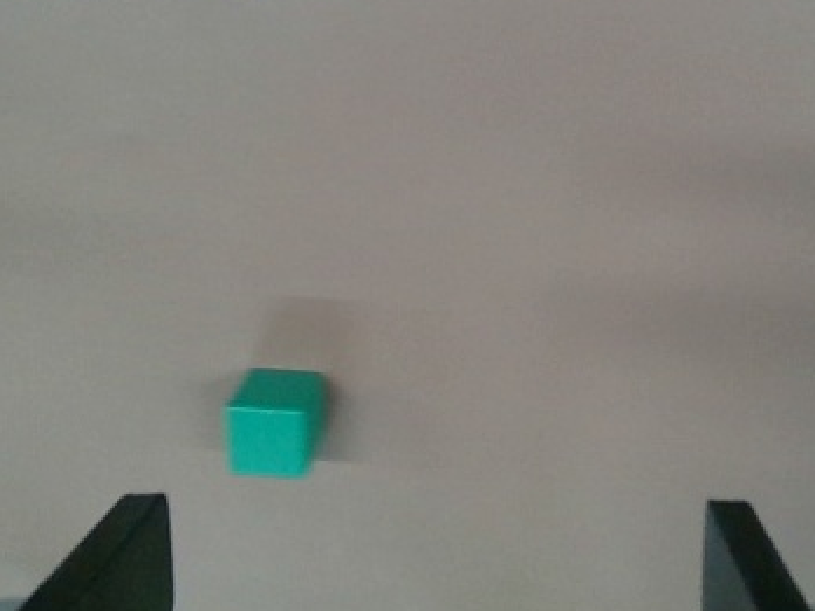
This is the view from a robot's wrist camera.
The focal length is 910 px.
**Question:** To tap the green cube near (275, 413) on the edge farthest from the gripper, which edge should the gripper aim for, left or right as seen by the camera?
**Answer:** Left

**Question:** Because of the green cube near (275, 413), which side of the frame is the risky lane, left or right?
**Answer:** Left

